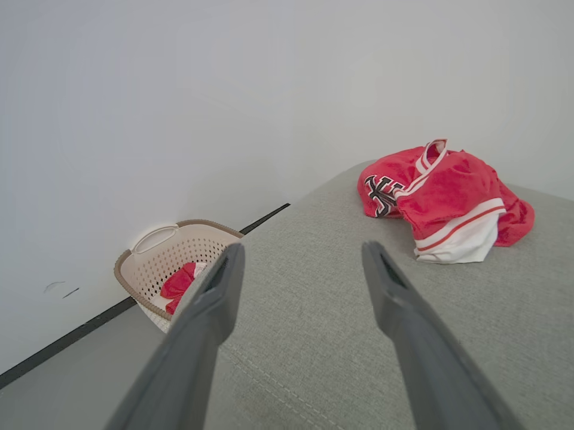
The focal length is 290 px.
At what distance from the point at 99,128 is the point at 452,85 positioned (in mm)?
730

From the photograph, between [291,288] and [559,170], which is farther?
[559,170]

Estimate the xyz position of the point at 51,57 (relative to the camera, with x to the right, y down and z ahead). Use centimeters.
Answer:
(-40.8, -27.2, 50.9)

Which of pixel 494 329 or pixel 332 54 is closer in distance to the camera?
pixel 494 329

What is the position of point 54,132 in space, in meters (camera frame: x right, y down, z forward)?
(-0.434, -0.153, 0.559)

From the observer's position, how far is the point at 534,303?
252 millimetres

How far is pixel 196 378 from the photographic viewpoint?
65 mm

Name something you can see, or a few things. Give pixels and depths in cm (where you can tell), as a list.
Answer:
- basket (174,263)
- garment (443,199): 29.6 cm

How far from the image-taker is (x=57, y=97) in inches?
21.23

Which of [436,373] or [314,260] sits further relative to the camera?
[314,260]

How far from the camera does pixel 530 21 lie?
0.464 meters

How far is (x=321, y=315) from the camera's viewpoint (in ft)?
0.865

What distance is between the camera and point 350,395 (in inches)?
8.33

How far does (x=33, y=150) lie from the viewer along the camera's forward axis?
1.797 ft

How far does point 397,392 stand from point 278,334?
3.99 inches

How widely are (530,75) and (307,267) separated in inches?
22.05

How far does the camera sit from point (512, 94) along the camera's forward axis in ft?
1.741

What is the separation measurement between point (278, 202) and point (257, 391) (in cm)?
87.4
